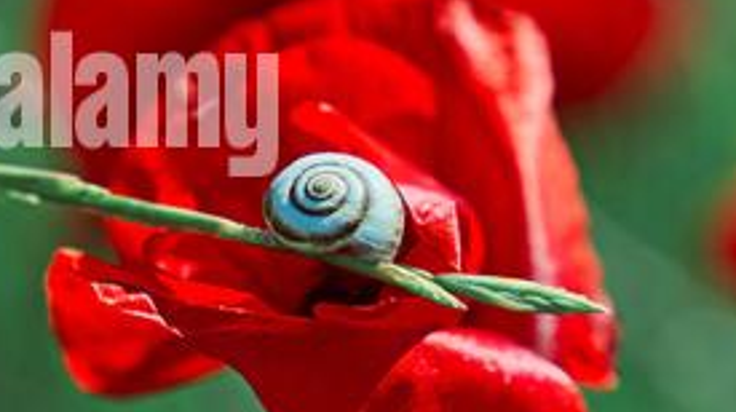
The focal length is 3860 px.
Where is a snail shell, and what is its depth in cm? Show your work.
Position in the image: (335, 207)
Endpoints: (268, 188), (405, 226)
Size in pixels = √((405 - 268)² + (226 - 188)²) = 142 px
True size ≈ 1.2 cm
Depth = focal length · true size / size in pixels = 3860 · 1.2 / 142 = 32.6 cm
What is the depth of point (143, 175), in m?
0.380
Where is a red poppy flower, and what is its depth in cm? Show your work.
Position in the image: (343, 325)
Endpoints: (86, 389), (558, 132)
Size in pixels = √((558 - 86)² + (389 - 132)²) = 537 px
True size ≈ 5.2 cm
Depth = focal length · true size / size in pixels = 3860 · 5.2 / 537 = 37.4 cm
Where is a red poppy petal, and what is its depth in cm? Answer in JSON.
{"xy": [405, 402], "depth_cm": 35.9}
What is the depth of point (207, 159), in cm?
37.6
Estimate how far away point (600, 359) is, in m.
0.388
